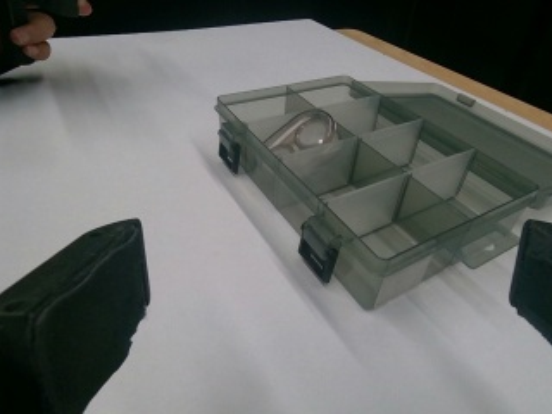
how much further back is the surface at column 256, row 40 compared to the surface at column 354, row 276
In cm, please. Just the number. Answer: 36.5
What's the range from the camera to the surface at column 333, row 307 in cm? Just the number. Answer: 19.5
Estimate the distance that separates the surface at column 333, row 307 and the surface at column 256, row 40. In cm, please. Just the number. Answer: 47.4
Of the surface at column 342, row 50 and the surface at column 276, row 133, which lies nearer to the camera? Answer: surface at column 276, row 133
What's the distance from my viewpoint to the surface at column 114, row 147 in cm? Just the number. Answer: 31.1
